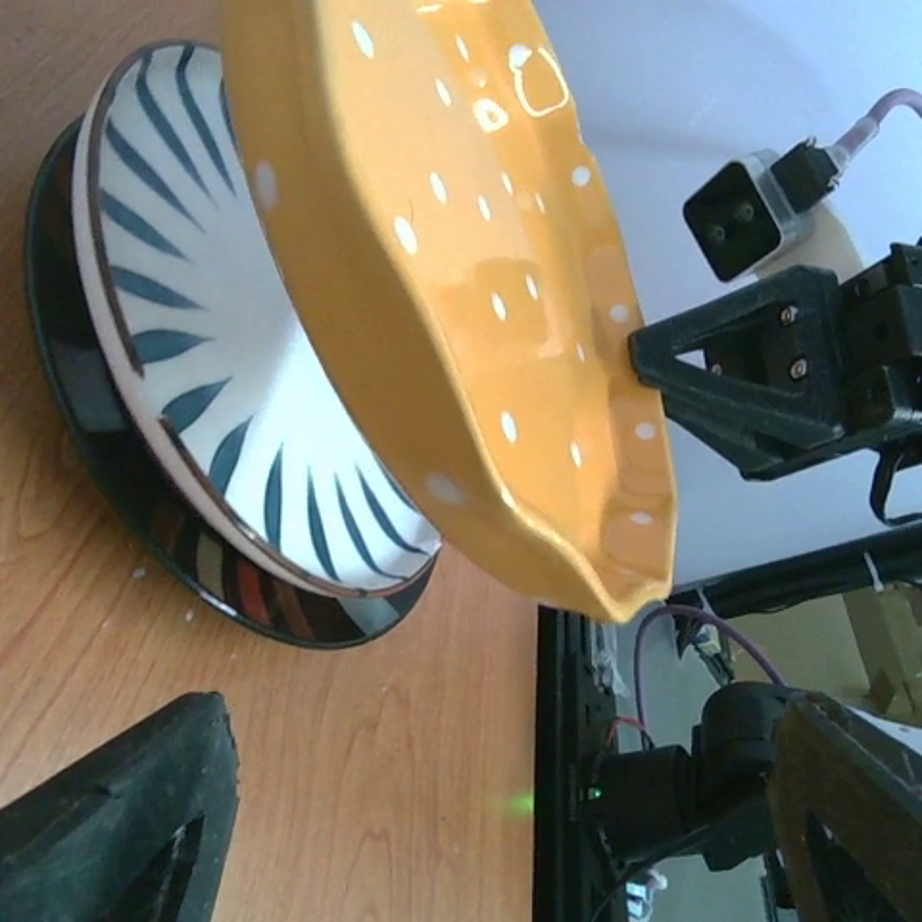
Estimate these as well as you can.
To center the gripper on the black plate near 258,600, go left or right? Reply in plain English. Horizontally, the black plate near 258,600 is offset from the gripper to the left.
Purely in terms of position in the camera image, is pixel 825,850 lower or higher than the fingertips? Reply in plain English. In the camera image, pixel 825,850 appears lower than the fingertips.
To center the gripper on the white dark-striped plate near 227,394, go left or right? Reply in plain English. Horizontally, the white dark-striped plate near 227,394 is offset from the gripper to the left.
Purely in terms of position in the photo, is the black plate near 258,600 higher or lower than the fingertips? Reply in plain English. The black plate near 258,600 is higher in the photo.
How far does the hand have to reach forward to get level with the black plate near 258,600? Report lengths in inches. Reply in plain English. The forward distance from the fingertips along the approach axis to the black plate near 258,600 is 5.3 inches.
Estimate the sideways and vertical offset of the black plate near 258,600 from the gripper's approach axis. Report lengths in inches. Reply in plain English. The sideways and vertical offset from the gripper's axis to the black plate near 258,600 is 3.2 inches to the left and 2.9 inches down.
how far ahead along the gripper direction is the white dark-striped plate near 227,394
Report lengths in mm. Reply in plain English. Counting only the direction the gripper points, the white dark-striped plate near 227,394 is ahead of the jaw tips by 147 millimetres.
